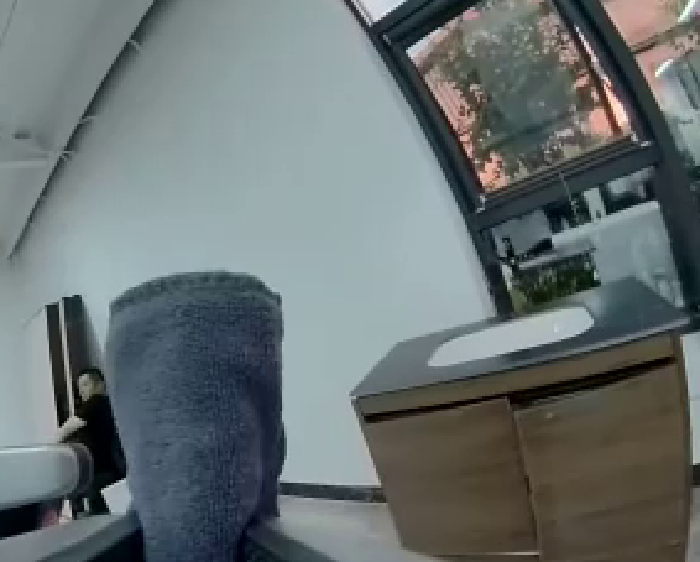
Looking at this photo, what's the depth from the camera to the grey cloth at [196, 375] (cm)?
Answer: Roughly 9.0 cm
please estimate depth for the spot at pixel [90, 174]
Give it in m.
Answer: Roughly 2.200 m
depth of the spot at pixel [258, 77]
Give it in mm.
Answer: Roughly 1577 mm
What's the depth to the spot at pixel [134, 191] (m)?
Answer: Roughly 2.033 m
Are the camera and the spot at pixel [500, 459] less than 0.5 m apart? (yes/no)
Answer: No
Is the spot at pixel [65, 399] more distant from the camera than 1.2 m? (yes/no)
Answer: Yes
